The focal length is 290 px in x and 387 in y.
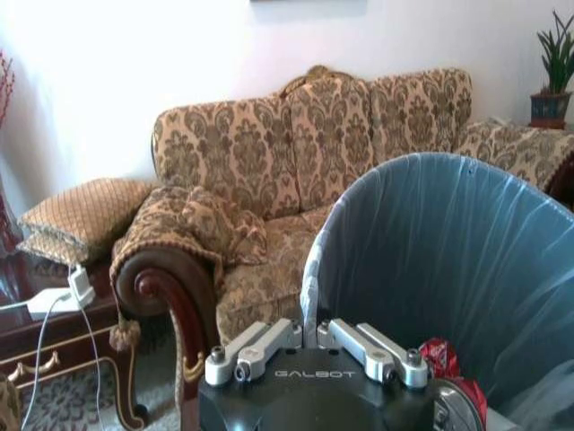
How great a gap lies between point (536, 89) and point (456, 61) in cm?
90.6

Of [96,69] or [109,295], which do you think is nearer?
[109,295]

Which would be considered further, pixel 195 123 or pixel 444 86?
pixel 444 86

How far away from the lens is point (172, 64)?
1718mm

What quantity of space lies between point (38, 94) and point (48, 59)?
0.154m

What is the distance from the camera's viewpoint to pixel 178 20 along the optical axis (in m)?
1.680

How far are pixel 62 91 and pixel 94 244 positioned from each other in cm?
79.4

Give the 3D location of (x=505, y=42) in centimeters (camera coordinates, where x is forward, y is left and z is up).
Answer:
(234.1, -173.3, 105.5)

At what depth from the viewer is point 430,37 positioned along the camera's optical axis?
214.6 centimetres

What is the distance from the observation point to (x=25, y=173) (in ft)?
5.361

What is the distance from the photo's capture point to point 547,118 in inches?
92.48

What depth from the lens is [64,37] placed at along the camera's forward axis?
5.084ft

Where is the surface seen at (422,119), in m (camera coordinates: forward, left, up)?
(1.879, -0.855, 0.472)

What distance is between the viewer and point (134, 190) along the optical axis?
1.500 metres

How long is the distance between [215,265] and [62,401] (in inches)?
40.32

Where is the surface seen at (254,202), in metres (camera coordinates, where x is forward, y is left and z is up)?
(1.651, 0.204, 0.064)

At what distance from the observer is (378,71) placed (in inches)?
82.16

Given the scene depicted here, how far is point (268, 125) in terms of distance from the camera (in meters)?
1.653

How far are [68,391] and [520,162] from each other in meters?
2.537

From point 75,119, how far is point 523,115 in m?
3.378

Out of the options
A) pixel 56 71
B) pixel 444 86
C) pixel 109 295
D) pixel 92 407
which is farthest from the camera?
pixel 444 86

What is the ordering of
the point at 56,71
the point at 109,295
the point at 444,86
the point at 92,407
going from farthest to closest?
the point at 444,86 → the point at 56,71 → the point at 92,407 → the point at 109,295
